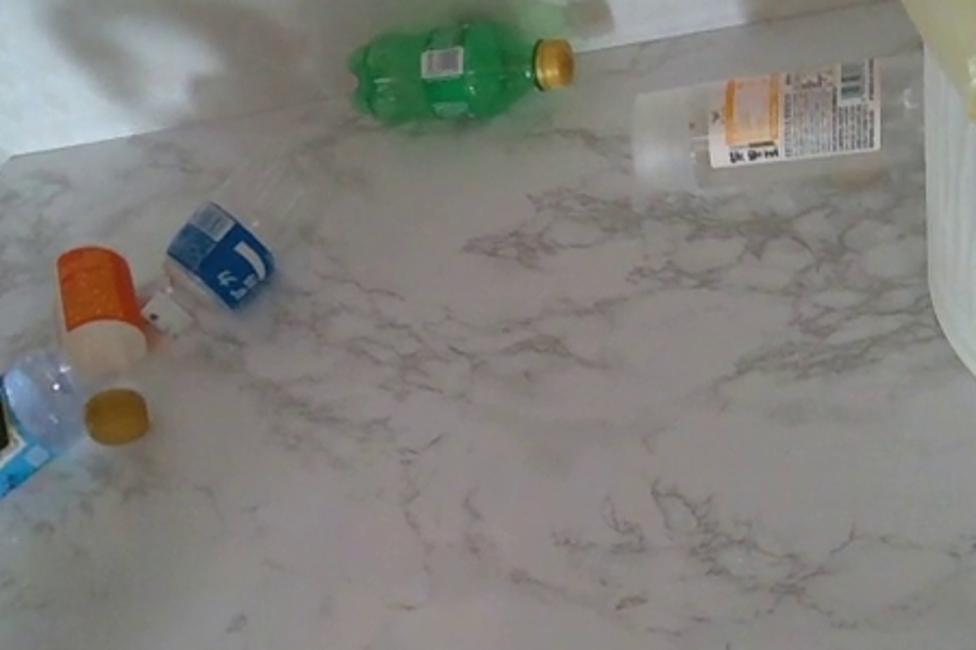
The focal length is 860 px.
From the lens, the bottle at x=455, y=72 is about 0.566 m away.
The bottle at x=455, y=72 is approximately 0.060 m in width.
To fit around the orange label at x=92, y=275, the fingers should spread 0.050 m.
